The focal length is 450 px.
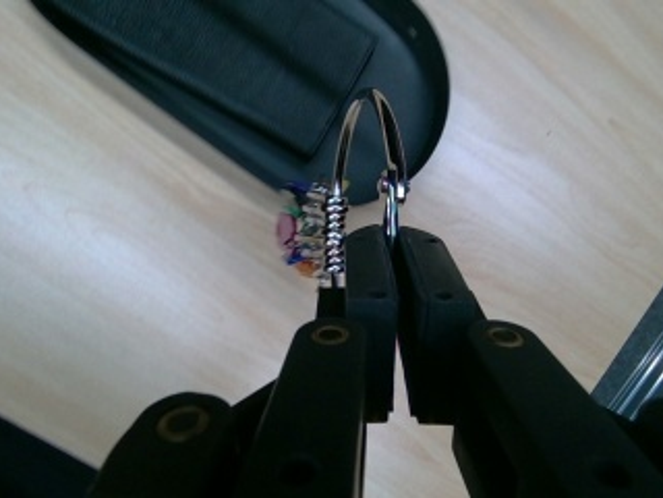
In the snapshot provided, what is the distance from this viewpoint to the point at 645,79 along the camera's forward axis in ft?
1.112

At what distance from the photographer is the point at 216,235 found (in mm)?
316

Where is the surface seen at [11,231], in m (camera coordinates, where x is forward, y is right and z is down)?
(0.303, -0.209, -0.012)

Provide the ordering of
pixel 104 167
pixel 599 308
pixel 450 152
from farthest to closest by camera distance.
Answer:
pixel 599 308 > pixel 450 152 > pixel 104 167

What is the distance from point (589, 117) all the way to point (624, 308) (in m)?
0.157

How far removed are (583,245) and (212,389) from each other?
302 millimetres

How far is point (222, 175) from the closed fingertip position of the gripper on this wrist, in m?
0.228

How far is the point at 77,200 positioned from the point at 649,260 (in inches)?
17.03

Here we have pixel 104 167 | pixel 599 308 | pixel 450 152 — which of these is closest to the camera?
pixel 104 167

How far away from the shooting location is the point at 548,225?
1.118 feet

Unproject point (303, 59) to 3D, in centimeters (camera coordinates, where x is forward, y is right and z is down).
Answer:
(31.1, -1.9, -13.1)

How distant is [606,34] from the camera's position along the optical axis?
333 millimetres

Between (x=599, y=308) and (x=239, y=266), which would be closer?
(x=239, y=266)

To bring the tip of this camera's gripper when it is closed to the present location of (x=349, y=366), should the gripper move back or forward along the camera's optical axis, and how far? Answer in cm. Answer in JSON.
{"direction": "back", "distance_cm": 4.7}

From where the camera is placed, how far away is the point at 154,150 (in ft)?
1.010

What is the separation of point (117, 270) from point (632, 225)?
0.391m

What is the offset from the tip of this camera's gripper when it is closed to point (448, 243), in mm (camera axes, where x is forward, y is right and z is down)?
(222, 73, -10)

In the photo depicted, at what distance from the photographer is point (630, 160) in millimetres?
343

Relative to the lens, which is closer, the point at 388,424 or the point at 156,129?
the point at 156,129

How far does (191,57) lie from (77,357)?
21.7cm

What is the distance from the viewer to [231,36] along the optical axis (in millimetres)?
306

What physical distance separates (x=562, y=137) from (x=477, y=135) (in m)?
0.069

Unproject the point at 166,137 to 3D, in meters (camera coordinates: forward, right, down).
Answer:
(0.308, -0.110, -0.075)

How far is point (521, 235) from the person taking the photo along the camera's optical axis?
0.339 meters

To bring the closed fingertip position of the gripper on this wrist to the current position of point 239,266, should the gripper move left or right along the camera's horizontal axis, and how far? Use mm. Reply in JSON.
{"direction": "left", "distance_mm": 79}

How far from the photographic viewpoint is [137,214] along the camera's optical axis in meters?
0.310

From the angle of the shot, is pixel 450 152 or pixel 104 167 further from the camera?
pixel 450 152
